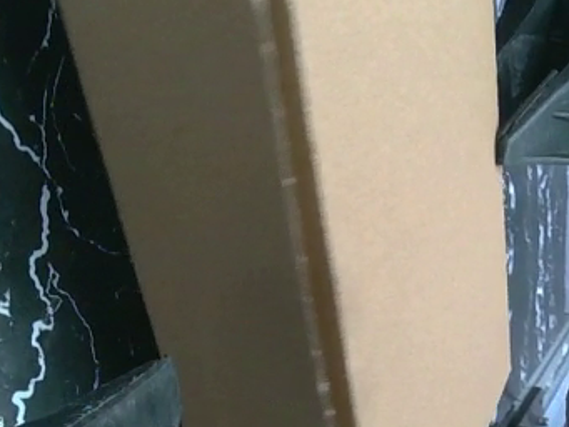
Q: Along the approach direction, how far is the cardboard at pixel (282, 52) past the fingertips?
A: To be level with the cardboard at pixel (282, 52), the gripper must still advance 3.8 cm.
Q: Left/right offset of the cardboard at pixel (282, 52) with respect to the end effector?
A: With respect to the gripper tips, the lateral displacement of the cardboard at pixel (282, 52) is 1.7 cm left.
